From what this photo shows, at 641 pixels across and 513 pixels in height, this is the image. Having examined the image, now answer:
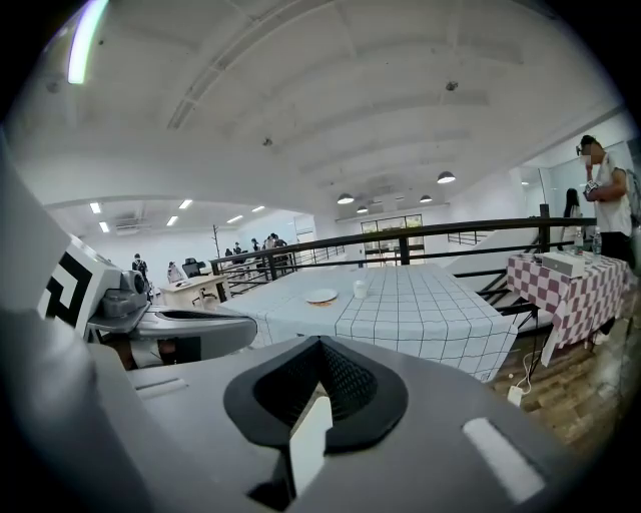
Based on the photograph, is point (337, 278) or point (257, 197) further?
point (257, 197)

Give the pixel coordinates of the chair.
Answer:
(310,441)

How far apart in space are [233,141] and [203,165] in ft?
2.960

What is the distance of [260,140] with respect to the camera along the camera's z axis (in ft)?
8.791

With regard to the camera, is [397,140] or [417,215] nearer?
[397,140]

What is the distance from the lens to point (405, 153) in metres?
3.561

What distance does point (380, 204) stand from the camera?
18.922 feet

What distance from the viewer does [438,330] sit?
12.19 inches

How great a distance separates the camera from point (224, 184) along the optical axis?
8.017 ft

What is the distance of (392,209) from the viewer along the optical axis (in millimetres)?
5613

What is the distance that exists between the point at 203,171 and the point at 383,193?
5.722 m

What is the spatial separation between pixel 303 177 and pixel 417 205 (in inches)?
172.72

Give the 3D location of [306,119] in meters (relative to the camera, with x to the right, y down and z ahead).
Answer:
(-0.272, -2.812, 2.373)

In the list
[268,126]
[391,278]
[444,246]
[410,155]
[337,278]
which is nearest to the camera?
[391,278]

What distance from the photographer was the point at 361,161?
4.035m

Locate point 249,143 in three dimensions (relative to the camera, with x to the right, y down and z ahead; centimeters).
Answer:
(-156.1, -257.4, 267.2)

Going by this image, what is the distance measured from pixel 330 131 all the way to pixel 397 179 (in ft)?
10.807

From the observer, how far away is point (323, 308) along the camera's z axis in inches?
22.38
